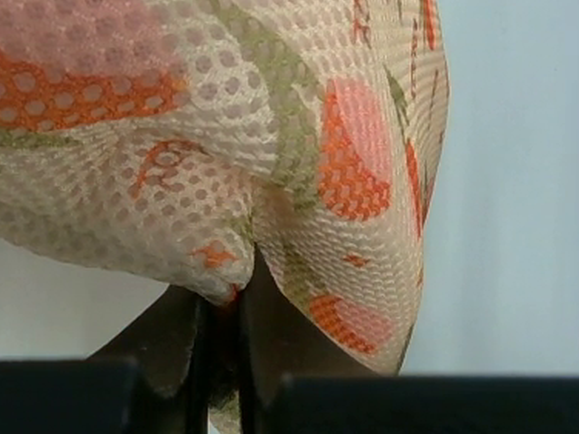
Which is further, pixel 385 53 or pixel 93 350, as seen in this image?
pixel 93 350

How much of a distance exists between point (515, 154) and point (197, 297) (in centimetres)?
42.6

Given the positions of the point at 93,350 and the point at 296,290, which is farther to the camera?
the point at 93,350

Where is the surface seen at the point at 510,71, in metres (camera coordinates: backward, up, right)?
(-0.478, 0.113, 0.170)

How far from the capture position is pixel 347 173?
9.8 cm

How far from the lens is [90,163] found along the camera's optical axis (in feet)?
0.258

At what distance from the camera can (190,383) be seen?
68mm

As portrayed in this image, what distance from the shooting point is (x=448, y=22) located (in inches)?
15.82

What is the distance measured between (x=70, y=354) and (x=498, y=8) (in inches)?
16.04

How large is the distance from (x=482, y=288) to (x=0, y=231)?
0.391 meters

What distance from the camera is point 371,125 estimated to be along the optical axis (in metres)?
0.103

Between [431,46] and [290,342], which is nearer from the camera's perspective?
[290,342]

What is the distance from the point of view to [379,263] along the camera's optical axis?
11.7 centimetres

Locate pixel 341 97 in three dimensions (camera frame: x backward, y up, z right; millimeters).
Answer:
(-94, 19, 8)

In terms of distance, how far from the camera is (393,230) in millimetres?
115

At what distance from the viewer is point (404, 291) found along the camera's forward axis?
129 millimetres

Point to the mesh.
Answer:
[113,40]

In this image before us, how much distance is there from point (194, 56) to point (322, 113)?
0.024 m
